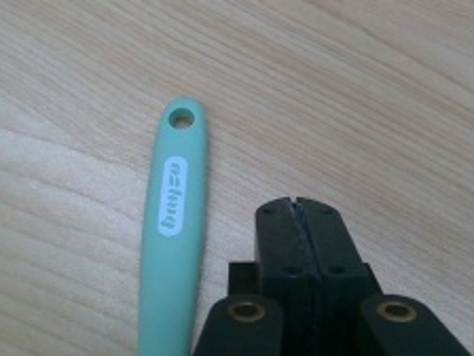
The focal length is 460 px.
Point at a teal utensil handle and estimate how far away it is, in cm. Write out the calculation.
Position in the image: (176, 179)
Edges: (142, 237), (201, 242)
Span in the image = sqrt((201 - 142)^2 + (242 - 237)^2) = 59 px
Actual span ≈ 1.7 cm
Depth = focal length * actual span / span in the image = 460 * 1.7 / 59 = 13.3 cm
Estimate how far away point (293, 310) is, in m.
0.079
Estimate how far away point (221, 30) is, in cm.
16.3
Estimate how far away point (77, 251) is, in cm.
13.5
